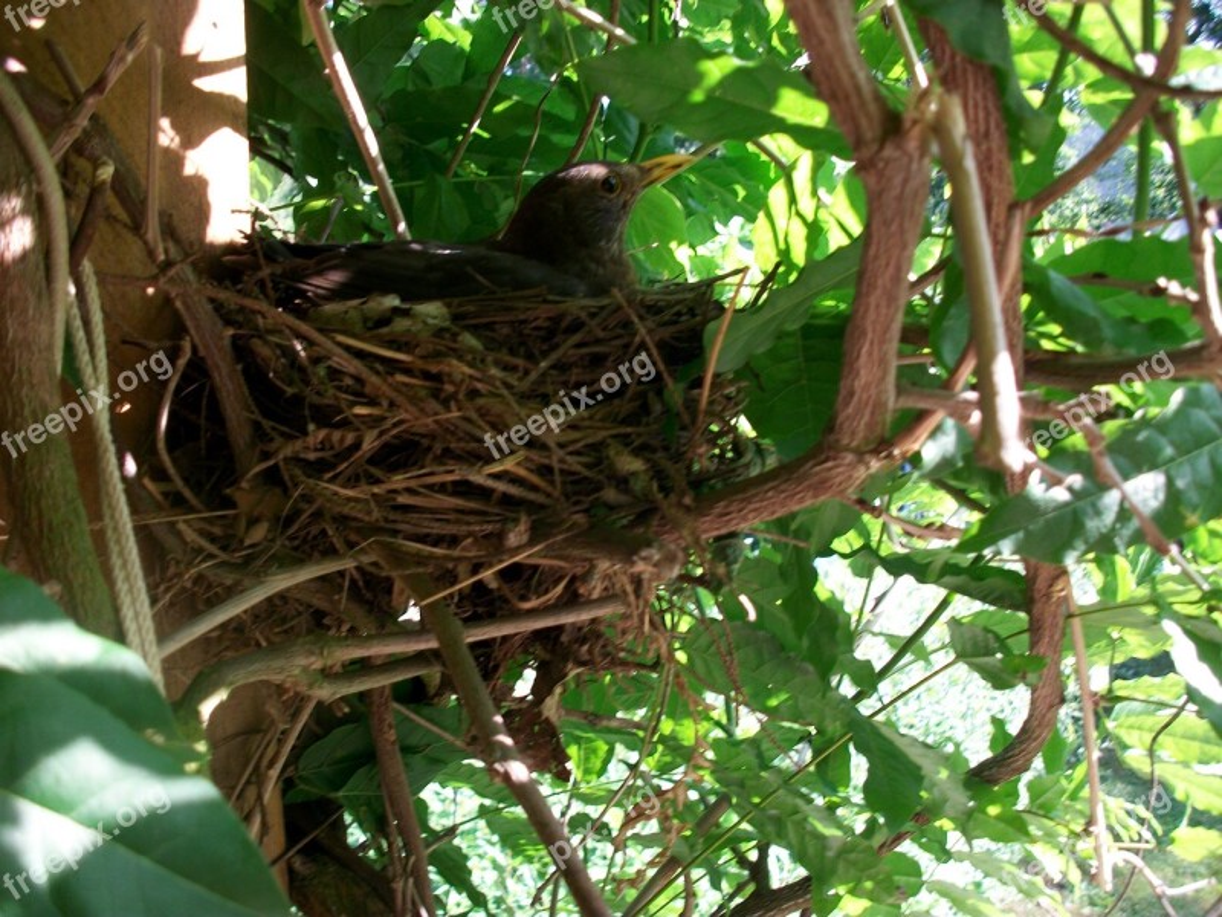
**Length of the nest?**
182 mm

**If you measured straight from the thin branch near column 347, row 650 to the nest near column 474, row 448 with a ruler, what would you get?**
77 mm

